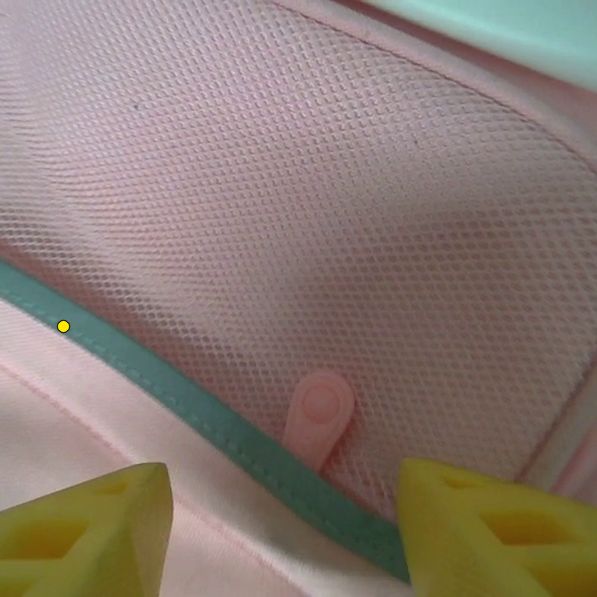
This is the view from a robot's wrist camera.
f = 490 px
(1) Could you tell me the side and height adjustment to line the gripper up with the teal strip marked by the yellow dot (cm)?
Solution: Left: 6 cm, then up: 1 cm
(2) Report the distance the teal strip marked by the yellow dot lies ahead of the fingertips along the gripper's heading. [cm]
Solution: 4 cm
